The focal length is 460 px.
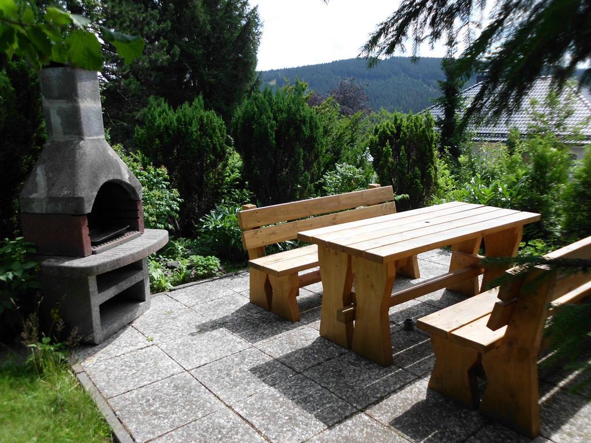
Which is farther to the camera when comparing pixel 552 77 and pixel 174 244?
pixel 174 244

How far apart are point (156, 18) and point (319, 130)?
18321 millimetres

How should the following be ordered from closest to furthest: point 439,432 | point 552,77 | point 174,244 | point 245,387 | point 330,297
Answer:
point 552,77 → point 439,432 → point 245,387 → point 330,297 → point 174,244

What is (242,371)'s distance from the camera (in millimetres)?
3330

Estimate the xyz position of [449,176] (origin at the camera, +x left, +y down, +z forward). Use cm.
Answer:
(-325, -95, 963)

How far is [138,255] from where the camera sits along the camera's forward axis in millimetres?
3891

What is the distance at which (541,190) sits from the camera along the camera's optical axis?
21.5ft

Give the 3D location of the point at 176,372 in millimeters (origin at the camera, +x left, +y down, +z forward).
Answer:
(870, 1102, 3340)

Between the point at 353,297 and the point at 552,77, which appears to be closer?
the point at 552,77

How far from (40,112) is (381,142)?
5830 millimetres

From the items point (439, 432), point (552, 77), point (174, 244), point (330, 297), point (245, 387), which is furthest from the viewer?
point (174, 244)

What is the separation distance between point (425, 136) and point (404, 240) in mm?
5196

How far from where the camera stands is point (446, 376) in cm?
295

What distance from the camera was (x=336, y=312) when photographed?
362cm

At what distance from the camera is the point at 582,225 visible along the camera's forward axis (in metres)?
5.39

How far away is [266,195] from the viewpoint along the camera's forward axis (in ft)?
23.2

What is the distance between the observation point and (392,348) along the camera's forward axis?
3.68 meters

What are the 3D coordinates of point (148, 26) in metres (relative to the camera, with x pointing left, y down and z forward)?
(6.79, -8.99, 21.05)

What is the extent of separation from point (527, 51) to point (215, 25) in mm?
27394

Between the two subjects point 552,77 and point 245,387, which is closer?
point 552,77

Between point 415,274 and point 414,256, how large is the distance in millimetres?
230

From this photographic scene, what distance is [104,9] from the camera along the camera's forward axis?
18.1 m

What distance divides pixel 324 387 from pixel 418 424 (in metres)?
0.68
